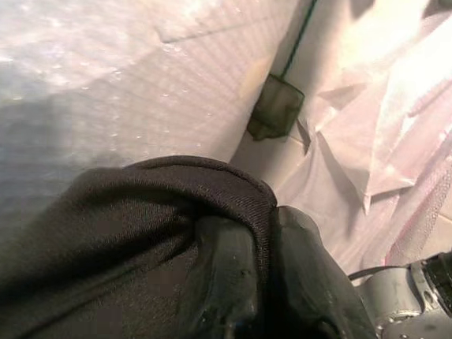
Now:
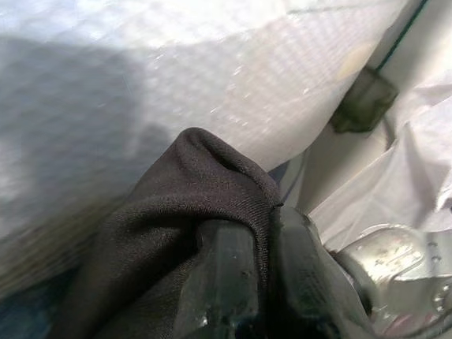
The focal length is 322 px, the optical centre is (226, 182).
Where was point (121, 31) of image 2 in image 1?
out of view
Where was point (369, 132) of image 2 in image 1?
[286, 136]
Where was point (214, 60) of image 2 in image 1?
[83, 109]
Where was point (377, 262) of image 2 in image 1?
hidden
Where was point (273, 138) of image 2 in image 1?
hidden
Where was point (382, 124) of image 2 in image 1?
[296, 126]
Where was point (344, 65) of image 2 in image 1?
[244, 82]
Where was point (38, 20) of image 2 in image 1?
out of view
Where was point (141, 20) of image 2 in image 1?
out of view
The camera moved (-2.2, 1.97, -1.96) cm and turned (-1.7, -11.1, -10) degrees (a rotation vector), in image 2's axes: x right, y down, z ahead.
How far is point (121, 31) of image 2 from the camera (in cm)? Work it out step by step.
In image 1: out of view, so can't triangulate
Depth ≈ 12.6 cm
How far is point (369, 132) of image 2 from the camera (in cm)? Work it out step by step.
In image 1: (286, 136)
Lens distortion: small
With the camera's turn undone = (286, 136) rotated by (1.7, 11.1, 10) degrees = (363, 141)
Disparity in y = 141 - 132 = 9 px, too small to triangulate
Depth ≈ 62.8 cm
